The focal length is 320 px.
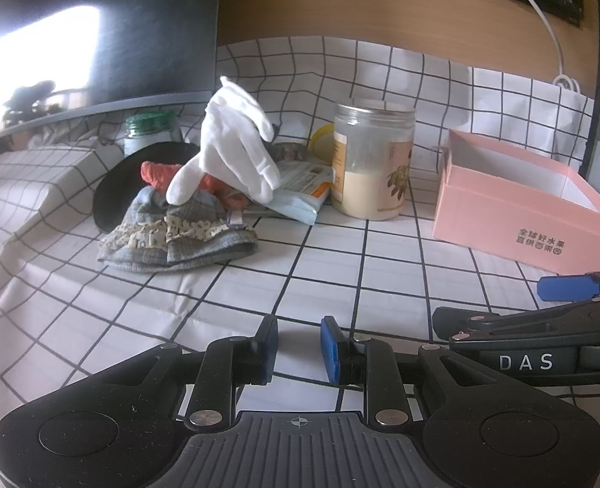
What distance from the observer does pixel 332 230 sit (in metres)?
0.266

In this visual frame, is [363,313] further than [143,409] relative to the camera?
Yes

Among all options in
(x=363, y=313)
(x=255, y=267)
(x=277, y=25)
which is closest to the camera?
(x=363, y=313)

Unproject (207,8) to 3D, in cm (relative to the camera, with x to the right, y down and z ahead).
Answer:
(-11.2, -29.0, 29.4)

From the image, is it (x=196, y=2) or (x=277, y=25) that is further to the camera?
(x=277, y=25)

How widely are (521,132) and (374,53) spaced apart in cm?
24.6

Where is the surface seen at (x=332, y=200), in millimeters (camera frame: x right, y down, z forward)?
(31, -41, 299)

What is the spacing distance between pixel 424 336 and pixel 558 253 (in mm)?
165

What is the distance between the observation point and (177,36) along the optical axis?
320 mm

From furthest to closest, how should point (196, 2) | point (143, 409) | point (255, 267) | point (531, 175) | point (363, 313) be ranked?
1. point (531, 175)
2. point (196, 2)
3. point (255, 267)
4. point (363, 313)
5. point (143, 409)

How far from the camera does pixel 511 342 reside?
96 mm

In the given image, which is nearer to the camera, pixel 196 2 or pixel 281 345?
pixel 281 345

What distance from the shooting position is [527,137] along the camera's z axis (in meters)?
0.361

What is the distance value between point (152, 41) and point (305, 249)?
1.178ft

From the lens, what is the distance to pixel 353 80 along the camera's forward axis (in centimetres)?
40.5

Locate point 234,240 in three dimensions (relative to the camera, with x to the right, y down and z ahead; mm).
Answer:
(-47, -3, 224)

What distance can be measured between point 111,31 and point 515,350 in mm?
572

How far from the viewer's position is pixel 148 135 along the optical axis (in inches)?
12.68

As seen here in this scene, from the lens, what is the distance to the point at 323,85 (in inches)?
16.54

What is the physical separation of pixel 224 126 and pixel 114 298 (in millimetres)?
171

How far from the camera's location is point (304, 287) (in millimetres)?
204

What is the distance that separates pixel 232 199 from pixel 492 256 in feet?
0.786

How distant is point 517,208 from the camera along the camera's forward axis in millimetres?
211
